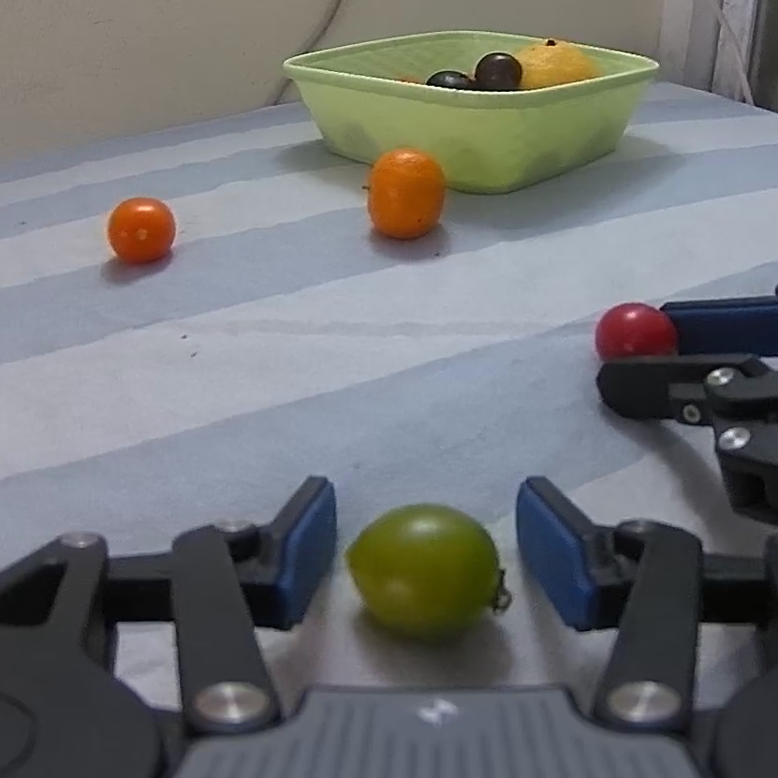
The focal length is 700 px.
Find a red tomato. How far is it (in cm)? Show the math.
Position in the image: (632, 331)
Endpoints: (595, 335), (674, 325)
Size in pixels = √((674 - 595)² + (335 - 325)²) = 80 px
Actual size ≈ 2.4 cm
Distance from the camera = focal length × actual size / size in pixels = 700 × 2.4 / 80 = 21.0 cm
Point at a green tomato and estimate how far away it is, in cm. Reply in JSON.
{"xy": [424, 571], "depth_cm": 12.4}
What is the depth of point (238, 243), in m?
0.285
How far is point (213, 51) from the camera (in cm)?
48.0
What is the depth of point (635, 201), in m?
0.325
